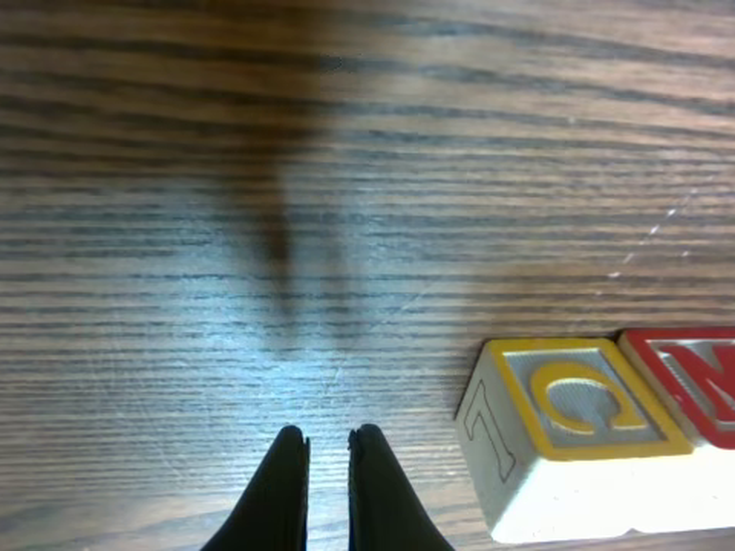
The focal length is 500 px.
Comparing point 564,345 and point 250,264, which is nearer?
point 250,264

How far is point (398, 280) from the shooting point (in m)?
0.095

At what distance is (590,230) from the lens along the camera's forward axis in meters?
0.095

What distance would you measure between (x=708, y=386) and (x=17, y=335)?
13.5 cm

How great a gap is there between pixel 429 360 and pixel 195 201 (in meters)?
0.061

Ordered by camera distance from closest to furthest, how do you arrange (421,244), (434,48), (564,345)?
(434,48), (421,244), (564,345)

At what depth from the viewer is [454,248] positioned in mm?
93

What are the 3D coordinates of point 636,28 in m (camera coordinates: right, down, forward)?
(0.037, -0.035, 0.073)

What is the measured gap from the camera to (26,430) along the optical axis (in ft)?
0.346

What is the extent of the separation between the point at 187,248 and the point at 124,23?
0.036m

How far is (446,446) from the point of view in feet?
0.438

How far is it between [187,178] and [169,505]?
4.00 inches

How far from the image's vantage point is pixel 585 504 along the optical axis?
9.8cm

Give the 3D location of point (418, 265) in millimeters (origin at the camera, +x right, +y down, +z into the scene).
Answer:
(9, -2, 94)

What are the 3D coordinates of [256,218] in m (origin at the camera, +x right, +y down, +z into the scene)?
(-0.019, -0.010, 0.082)

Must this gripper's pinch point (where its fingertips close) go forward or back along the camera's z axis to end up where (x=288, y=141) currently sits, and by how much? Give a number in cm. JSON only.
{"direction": "back", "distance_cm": 2.0}

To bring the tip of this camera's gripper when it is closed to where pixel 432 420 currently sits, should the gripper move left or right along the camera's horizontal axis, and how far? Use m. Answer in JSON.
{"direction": "right", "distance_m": 0.026}

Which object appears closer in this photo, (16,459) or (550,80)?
(550,80)

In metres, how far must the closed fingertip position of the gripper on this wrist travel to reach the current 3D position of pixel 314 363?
0.019

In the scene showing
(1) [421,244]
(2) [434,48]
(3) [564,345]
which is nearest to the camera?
(2) [434,48]

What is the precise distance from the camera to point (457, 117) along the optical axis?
7.7 centimetres

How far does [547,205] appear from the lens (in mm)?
90

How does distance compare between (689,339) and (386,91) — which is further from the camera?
(689,339)

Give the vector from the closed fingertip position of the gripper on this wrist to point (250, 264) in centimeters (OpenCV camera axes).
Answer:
(-1.1, -3.6, -0.8)

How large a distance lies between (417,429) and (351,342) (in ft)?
0.124

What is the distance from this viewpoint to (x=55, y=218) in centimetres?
7.5

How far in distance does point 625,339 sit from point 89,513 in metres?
0.143
